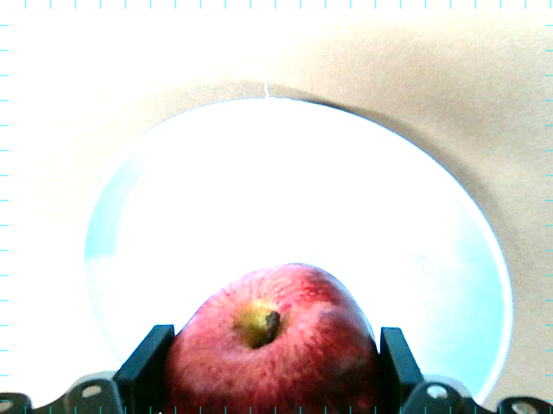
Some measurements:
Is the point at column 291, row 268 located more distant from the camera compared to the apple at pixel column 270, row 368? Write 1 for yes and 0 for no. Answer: 1
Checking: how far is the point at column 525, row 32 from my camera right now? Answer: ~6.0 inches
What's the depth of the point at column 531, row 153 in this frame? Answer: ~6.6 inches
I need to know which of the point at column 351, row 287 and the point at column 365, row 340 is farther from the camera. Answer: the point at column 351, row 287
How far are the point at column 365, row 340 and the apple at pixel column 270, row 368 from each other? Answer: ~1.3 inches
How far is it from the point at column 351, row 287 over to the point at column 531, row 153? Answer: ~3.9 inches
